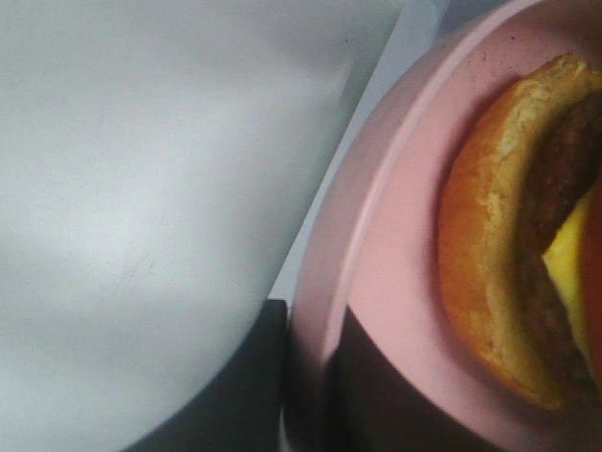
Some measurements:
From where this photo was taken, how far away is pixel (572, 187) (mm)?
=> 119 mm
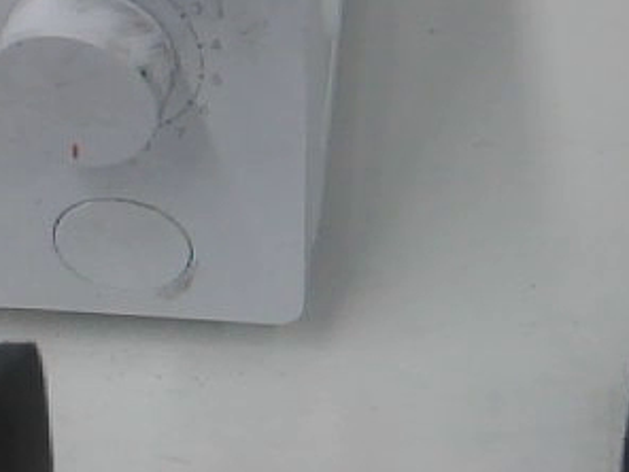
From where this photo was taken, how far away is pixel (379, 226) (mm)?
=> 345 mm
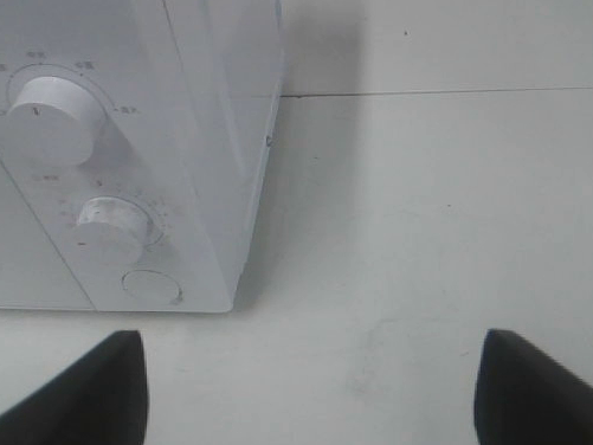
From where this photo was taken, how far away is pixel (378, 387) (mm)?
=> 358 mm
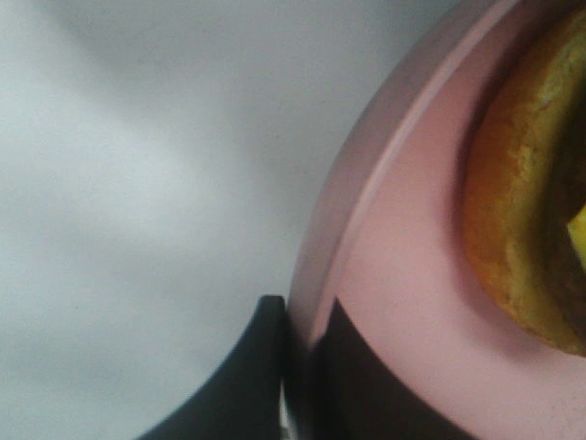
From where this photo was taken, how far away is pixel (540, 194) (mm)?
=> 112 mm
